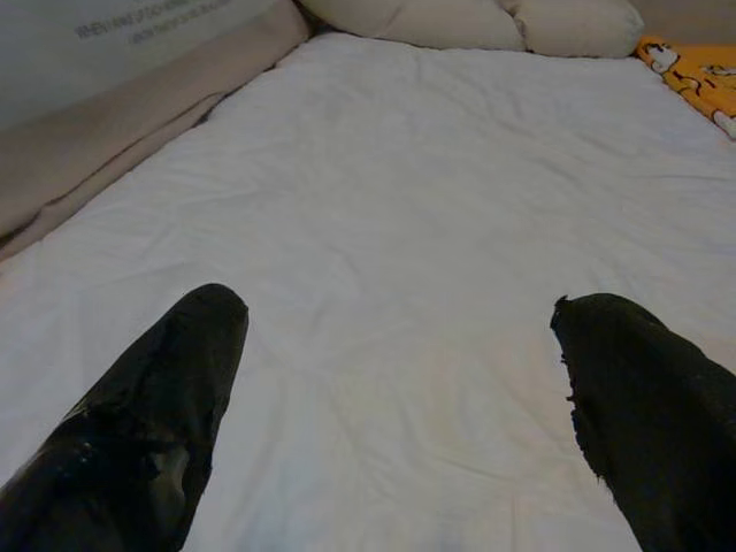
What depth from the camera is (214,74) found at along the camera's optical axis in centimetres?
65.4

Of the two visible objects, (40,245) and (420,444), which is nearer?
(420,444)

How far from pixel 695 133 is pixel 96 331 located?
0.750 m

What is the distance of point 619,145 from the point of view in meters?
0.601

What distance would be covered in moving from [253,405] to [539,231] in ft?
1.001

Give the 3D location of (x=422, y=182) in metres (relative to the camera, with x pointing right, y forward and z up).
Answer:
(0.059, 0.499, 0.095)

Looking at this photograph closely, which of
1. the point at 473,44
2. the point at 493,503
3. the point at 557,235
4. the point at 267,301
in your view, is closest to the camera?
the point at 493,503

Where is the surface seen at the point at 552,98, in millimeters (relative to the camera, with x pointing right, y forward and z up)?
(287, 723, 269)

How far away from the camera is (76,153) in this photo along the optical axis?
1.497ft

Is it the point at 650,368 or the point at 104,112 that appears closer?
the point at 650,368

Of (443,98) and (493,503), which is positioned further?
(443,98)

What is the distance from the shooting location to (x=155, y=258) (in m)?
0.378

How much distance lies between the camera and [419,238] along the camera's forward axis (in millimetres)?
418

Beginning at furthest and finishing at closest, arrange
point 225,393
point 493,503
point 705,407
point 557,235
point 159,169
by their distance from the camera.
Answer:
point 159,169 → point 557,235 → point 493,503 → point 225,393 → point 705,407

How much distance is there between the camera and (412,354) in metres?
0.314

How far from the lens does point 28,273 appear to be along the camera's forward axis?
356 millimetres

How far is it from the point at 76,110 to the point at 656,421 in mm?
550

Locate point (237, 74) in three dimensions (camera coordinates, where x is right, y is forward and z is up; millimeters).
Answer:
(-195, 697, 295)

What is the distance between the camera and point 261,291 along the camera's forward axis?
353 mm

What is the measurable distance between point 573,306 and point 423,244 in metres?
0.319

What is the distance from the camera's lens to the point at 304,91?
69.1 centimetres

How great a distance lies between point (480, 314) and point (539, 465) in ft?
0.386

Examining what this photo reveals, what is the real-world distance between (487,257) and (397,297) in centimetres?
9.8
